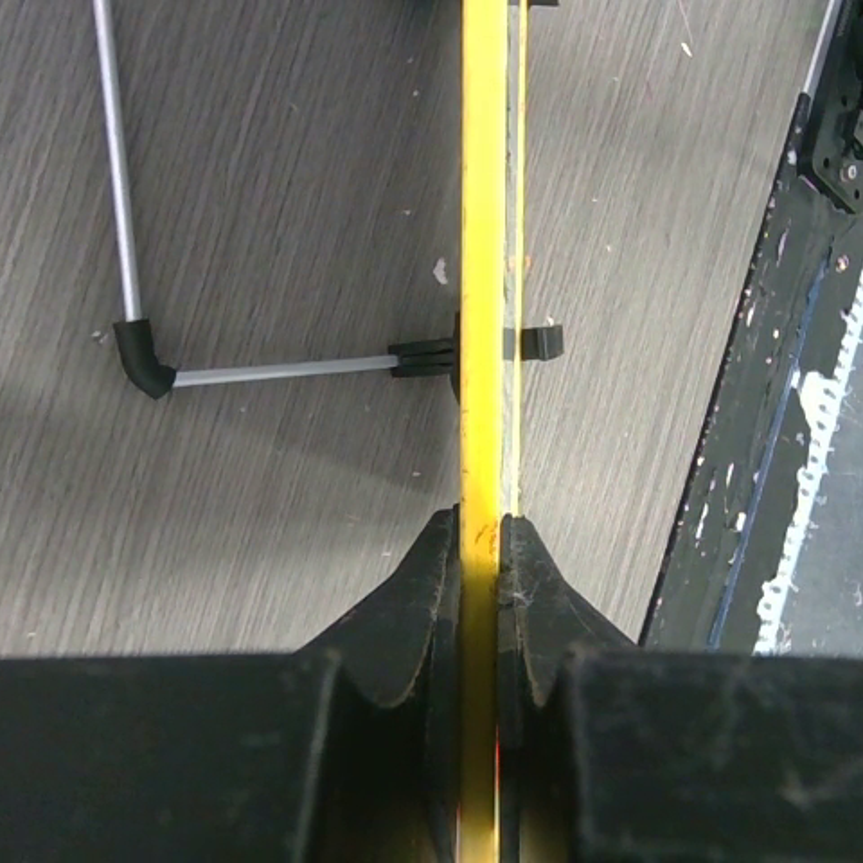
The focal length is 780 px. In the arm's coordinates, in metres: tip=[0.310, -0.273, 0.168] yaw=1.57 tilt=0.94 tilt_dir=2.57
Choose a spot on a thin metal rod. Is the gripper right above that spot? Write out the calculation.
Thin metal rod: pixel (115, 169)
Going straight down, the gripper lands at: (223, 444)
Gap right in the image ≈ -0.031 m
Gap up in the image ≈ 0.089 m
Image right, in the arm's axes = (cos(yaw), sin(yaw)) = (cos(1.57), sin(1.57)) = (0.001, 1.000)
Image up, in the arm's axes = (-sin(yaw), cos(yaw)) = (-1.000, 0.001)
Move = gap right × image right + gap up × image up = -0.031 × (0.001, 1.000) + 0.089 × (-1.000, 0.001) = (-0.089, -0.031) m
Goal = tip + move = (0.310, -0.273) + (-0.089, -0.031) = (0.221, -0.304) m
Distance to move = √((-0.089)² + (-0.031)²) = 0.094 m
Lined up (within 0.02 m)? 0.094 ≥ 0.02, so no
